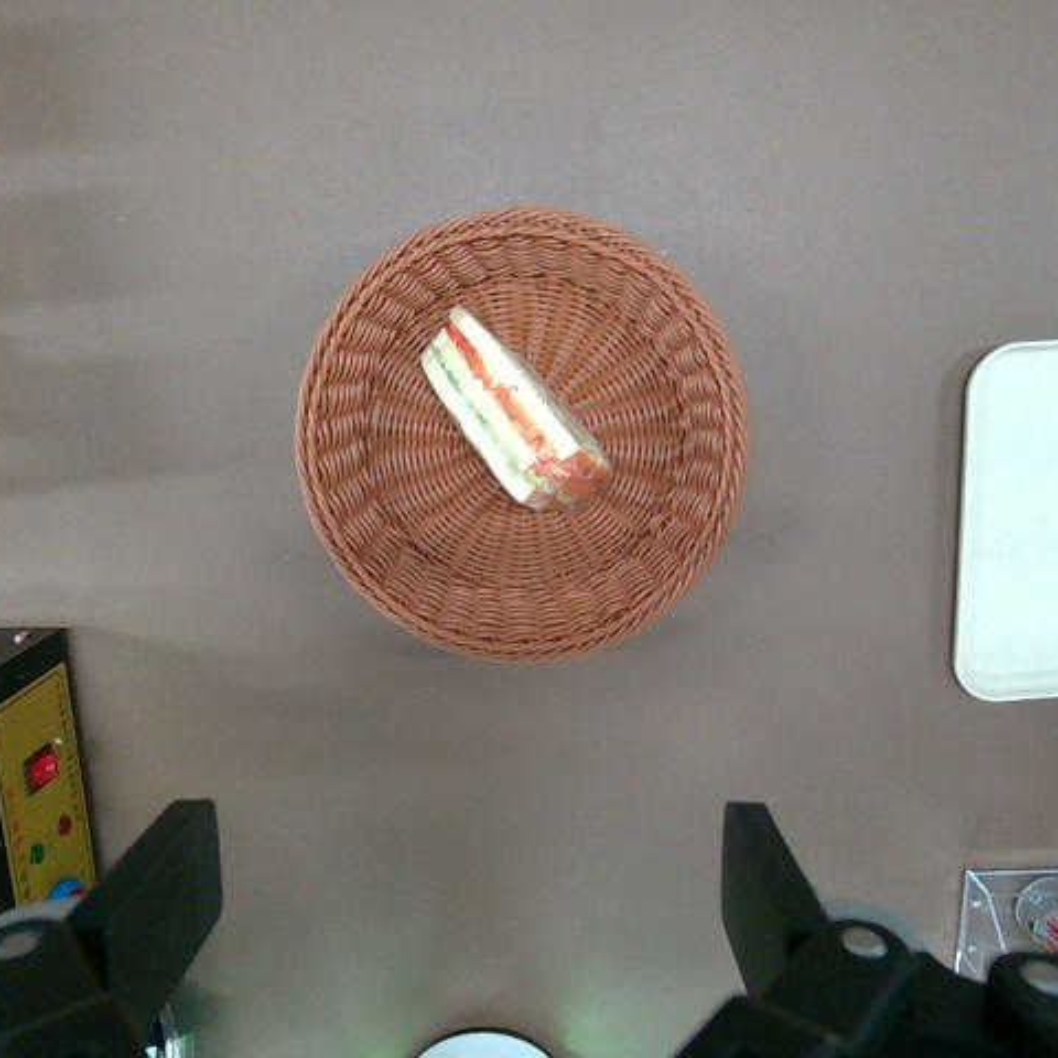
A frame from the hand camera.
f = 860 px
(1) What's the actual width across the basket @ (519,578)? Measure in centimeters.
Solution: 29.2 cm
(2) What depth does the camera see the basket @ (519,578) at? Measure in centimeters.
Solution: 61.7 cm
